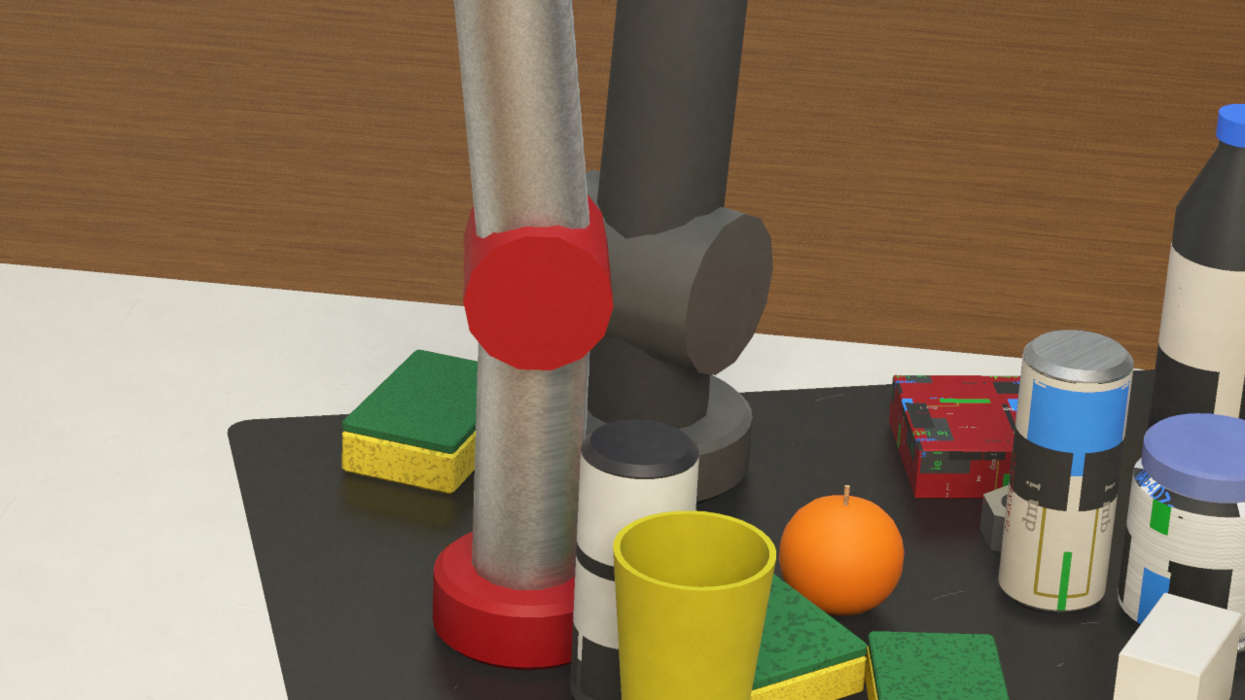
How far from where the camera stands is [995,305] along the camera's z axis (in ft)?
13.255

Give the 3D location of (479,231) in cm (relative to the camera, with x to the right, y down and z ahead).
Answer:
(-6.5, -5.3, 146.1)

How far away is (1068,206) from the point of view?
434.2 cm

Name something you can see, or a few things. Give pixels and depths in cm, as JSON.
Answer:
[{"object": "box", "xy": [954, 432], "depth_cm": 170.4}, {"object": "sponge", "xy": [416, 425], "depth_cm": 168.1}]

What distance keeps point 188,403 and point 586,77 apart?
2.979m

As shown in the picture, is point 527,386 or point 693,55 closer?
point 527,386

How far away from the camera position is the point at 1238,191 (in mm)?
1692

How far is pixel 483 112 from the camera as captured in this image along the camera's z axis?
142.3 centimetres

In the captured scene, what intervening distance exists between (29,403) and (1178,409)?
0.620 meters

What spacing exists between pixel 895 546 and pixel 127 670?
0.371m

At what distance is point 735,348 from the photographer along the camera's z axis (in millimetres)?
1672

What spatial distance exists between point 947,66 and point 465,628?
3.383 metres

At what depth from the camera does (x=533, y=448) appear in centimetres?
148.9

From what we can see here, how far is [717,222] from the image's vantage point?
162.8 centimetres

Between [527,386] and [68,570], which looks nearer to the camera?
[527,386]

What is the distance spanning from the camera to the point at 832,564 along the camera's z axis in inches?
61.02

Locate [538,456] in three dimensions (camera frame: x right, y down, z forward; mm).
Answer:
(-39, 49, 1491)

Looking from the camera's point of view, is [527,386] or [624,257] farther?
[624,257]
